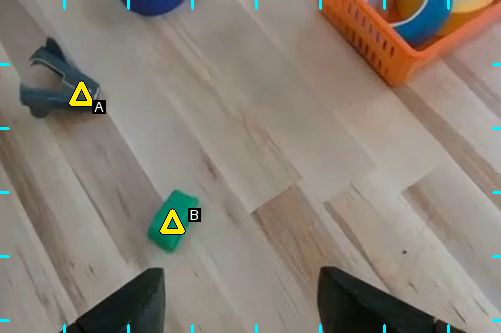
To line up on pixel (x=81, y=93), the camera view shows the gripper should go up.
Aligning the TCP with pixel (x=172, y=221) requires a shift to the left.
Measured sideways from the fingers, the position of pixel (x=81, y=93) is 10.4 centimetres to the left.
